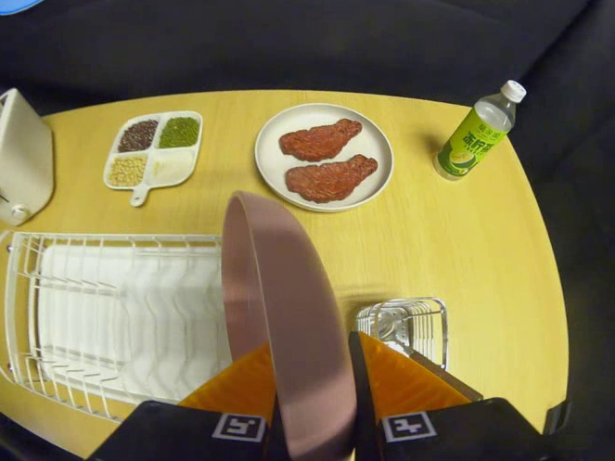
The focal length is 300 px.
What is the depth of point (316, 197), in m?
0.399
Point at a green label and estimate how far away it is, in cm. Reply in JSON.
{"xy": [471, 141], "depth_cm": 37.9}
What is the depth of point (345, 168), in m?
0.425
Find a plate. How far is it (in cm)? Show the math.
Position in the image: (306, 115)
Edge pixels: (255, 157), (392, 157)
Apparent size = 392 - 255 = 137 px
Actual size ≈ 20.3 cm
Depth = focal length * actual size / apparent size = 300 * 20.3 / 137 = 44.5 cm
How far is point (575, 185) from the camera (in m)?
0.654
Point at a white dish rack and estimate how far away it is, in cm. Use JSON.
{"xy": [112, 296], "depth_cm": 30.4}
